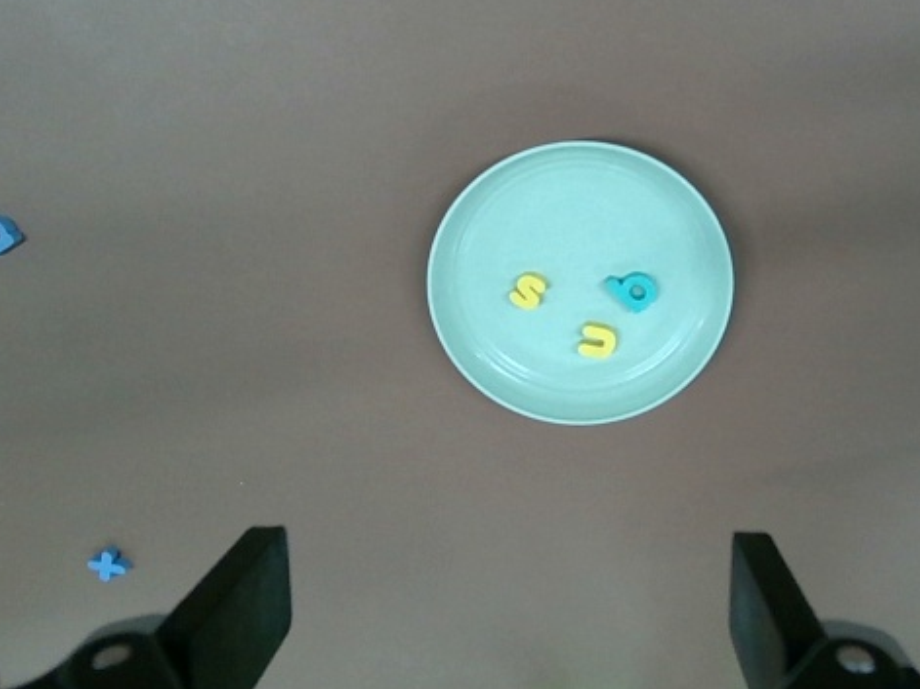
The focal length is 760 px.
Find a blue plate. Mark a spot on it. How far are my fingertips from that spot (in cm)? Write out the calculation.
Where the fingertips would meet: pixel (517, 549), depth ≈ 16.4 cm
Blue plate: pixel (583, 217), depth ≈ 49.7 cm
Forward = object depth − fingertip depth = 49.7 − 16.4 = 33.3 cm
Right of the fingertips ≈ 2.1 cm
Down from the fingertips ≈ -9.7 cm
Distance = √(forward² + right² + down²) = √(33.3² + 2.1² + (-9.7)²) = 34.7 cm
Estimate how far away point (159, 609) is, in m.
0.632
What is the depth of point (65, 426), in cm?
56.8
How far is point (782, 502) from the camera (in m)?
0.578
